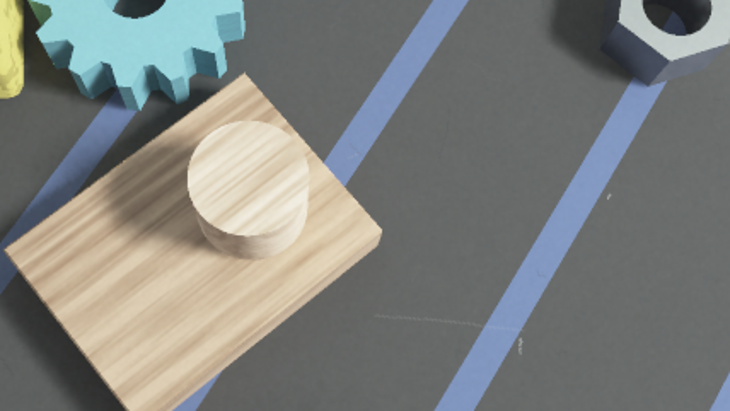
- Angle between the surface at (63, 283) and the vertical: 90°
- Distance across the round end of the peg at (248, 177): 24 mm
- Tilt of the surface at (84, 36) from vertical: 90°
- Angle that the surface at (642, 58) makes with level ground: 90°
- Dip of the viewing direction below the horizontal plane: 71°
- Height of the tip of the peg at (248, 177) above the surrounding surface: 19 mm
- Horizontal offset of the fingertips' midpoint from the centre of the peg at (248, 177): 72 mm
